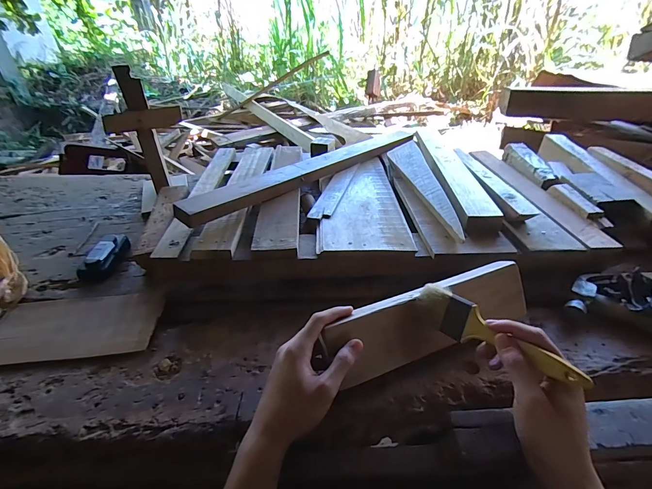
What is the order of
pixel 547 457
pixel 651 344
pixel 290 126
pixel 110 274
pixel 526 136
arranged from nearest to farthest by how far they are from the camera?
pixel 547 457
pixel 651 344
pixel 110 274
pixel 526 136
pixel 290 126

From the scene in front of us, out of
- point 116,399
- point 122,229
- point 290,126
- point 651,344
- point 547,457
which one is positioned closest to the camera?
point 547,457

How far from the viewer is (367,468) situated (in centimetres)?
36.8

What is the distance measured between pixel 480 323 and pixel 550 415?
0.099 meters

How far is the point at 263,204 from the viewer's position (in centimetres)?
62.1

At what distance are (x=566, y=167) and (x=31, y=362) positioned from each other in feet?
3.413

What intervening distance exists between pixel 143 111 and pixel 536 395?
29.80 inches

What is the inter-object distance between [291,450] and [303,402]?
7.0cm

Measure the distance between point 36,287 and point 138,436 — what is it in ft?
1.124

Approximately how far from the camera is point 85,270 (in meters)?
0.568

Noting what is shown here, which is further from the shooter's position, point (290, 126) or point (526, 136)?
point (290, 126)

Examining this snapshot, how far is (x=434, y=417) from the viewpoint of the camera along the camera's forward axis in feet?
1.301

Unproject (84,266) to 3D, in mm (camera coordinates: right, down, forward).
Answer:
(-393, 35, 569)

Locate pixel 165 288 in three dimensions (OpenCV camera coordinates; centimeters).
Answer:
(-25.2, 7.0, 54.8)

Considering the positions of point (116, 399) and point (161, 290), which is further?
point (161, 290)

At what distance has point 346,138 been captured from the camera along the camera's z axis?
1738mm

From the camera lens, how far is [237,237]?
54.0 centimetres

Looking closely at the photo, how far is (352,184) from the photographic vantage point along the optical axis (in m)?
0.728

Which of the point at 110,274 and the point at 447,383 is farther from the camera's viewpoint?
the point at 110,274

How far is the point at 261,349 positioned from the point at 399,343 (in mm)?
181

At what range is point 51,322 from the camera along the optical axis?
476mm

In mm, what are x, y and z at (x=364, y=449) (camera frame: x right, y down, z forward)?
(41, 222, 377)

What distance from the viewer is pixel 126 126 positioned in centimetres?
65.6
